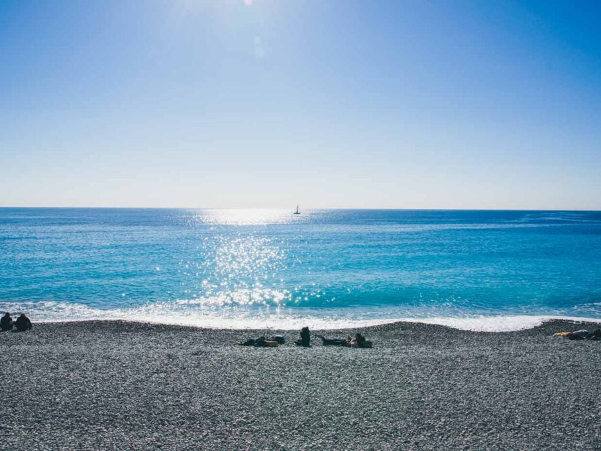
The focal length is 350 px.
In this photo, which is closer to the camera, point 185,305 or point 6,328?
point 6,328

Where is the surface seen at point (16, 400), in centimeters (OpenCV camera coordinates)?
(-852, 526, 1054)

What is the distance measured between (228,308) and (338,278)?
12.9 metres

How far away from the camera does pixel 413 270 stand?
129ft

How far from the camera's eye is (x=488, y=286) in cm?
3248

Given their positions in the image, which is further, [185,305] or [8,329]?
[185,305]

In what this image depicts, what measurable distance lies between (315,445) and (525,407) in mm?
6509

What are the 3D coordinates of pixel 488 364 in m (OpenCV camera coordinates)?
(7.30, 5.42, 13.41)

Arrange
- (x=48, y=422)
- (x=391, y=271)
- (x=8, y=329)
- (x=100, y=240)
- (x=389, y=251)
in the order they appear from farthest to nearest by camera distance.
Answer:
(x=100, y=240), (x=389, y=251), (x=391, y=271), (x=8, y=329), (x=48, y=422)

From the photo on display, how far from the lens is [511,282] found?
34.1 metres

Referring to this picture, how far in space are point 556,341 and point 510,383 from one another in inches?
311

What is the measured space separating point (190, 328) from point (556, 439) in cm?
1807

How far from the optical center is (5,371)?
12.6 m

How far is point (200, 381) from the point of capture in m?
11.9

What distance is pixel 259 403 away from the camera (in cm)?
1054

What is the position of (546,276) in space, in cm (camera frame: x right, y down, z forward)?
(2637, 547, 3678)

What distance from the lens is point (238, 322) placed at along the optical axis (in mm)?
23281

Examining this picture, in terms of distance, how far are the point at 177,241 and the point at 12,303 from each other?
47.7 metres

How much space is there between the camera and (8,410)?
32.8ft

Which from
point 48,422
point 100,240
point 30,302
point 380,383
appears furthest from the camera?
point 100,240

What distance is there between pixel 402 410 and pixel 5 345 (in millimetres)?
17906

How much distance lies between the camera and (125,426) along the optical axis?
937 cm

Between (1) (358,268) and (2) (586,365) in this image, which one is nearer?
(2) (586,365)
